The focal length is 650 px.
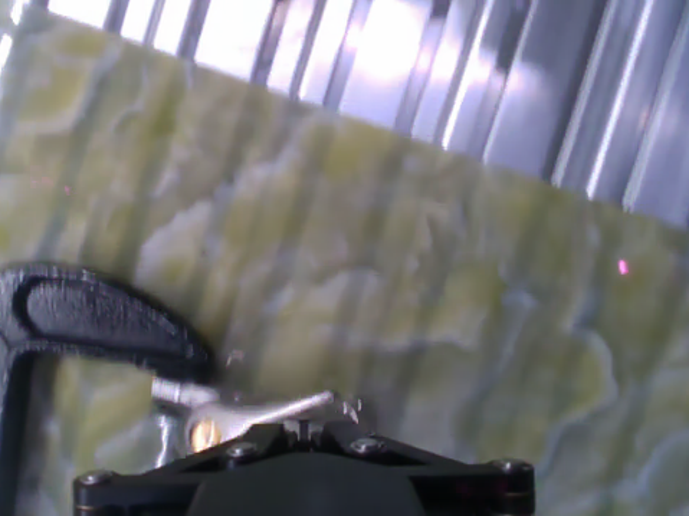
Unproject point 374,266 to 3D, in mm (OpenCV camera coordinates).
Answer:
(15, 4, 325)

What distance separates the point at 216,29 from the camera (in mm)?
317

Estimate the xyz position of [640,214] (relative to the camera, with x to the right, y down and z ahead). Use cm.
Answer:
(14.7, -2.1, 33.1)

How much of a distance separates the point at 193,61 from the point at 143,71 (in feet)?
0.081

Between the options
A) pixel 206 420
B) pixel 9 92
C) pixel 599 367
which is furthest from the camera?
pixel 599 367

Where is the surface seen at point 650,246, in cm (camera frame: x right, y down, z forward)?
(15.2, -0.6, 33.2)

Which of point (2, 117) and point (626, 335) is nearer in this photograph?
point (2, 117)

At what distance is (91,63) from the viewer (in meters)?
0.311

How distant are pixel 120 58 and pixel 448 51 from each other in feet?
0.528

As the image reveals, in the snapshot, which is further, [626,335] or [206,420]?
[626,335]

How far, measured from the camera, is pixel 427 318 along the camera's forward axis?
32.7 cm

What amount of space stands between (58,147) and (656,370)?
1.037 feet

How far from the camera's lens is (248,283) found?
1.056 ft

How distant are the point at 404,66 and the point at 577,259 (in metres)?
0.129

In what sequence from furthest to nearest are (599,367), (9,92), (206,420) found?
(599,367), (9,92), (206,420)

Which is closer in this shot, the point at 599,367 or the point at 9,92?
the point at 9,92

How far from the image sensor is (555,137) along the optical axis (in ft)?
1.077

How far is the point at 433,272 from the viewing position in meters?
0.327

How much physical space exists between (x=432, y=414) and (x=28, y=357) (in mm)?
200

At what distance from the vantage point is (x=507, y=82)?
0.326 m

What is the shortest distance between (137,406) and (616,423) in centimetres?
23.9

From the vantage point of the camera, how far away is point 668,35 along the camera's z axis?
1.078ft

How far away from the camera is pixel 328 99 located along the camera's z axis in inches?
12.65
